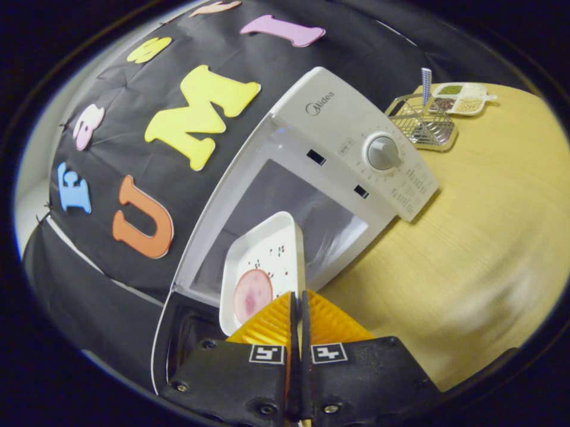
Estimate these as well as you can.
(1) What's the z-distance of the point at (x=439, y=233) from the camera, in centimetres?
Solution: 19.1
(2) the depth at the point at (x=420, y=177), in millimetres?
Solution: 188
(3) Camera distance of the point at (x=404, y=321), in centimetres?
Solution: 16.2
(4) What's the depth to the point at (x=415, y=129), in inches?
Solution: 11.1
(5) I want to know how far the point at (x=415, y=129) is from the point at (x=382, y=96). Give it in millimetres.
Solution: 306
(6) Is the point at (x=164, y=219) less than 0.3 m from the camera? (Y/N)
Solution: N
